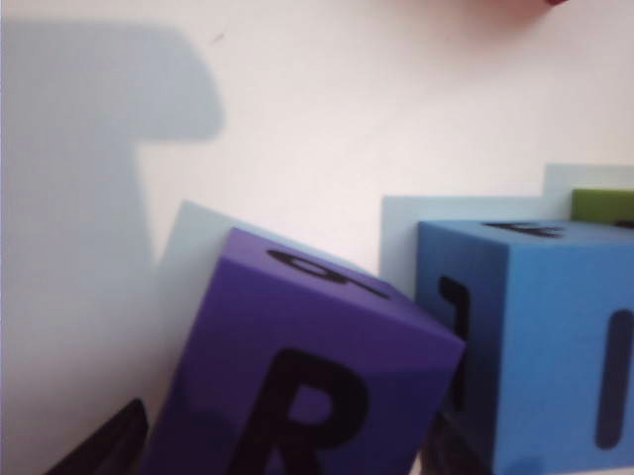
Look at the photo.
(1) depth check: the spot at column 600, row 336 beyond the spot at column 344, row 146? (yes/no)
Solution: No
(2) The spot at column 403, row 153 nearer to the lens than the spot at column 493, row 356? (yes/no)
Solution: No
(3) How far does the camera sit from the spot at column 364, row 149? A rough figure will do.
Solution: Around 13 cm
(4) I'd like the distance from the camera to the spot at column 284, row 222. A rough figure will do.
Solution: Around 13 cm
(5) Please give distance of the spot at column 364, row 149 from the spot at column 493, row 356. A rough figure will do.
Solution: Around 7 cm
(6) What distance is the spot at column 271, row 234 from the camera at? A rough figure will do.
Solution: Around 13 cm
